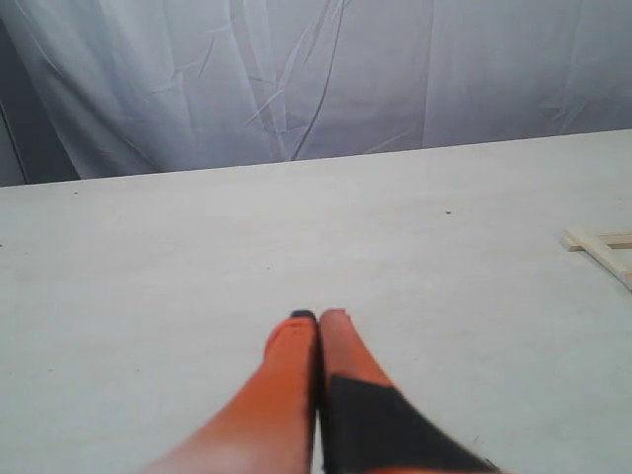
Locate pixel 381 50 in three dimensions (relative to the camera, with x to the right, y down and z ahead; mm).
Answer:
(106, -260, 771)

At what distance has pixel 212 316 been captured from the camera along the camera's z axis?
40.9cm

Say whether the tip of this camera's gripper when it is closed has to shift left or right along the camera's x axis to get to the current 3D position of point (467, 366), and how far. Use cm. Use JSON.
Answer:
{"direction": "right", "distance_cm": 11.1}

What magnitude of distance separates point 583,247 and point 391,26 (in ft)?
1.459

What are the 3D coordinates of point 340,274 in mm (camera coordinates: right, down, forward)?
(24, 56, 460)

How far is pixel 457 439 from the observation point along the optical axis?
310 millimetres

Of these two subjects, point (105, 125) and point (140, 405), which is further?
point (105, 125)

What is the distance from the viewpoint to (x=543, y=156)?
704 mm

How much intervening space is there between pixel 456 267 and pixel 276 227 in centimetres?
19.3

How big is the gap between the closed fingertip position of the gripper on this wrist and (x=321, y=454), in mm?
191

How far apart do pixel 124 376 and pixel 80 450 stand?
0.059 meters

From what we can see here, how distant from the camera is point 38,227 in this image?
0.536 metres

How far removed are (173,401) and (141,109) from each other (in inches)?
22.27

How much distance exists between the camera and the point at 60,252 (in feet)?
1.626

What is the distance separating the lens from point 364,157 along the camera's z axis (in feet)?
2.317

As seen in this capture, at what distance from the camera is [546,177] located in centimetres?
64.4

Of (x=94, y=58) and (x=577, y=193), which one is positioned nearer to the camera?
(x=577, y=193)

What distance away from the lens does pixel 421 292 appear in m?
0.435

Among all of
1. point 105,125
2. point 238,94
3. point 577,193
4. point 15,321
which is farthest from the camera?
point 105,125

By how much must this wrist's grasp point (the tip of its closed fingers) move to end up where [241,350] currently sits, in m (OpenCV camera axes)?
(-0.058, 0.072, 0.256)

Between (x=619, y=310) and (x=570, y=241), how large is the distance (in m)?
0.099

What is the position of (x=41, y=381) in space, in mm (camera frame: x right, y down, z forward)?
(-195, 119, 352)

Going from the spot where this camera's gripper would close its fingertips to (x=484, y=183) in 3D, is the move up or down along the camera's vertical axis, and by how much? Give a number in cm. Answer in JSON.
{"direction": "up", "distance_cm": 7.3}

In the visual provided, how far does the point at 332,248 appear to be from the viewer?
49.8 centimetres

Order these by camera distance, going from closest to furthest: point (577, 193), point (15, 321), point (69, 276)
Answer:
point (15, 321)
point (69, 276)
point (577, 193)

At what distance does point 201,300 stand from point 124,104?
1.586 ft

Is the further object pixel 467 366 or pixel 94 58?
pixel 94 58
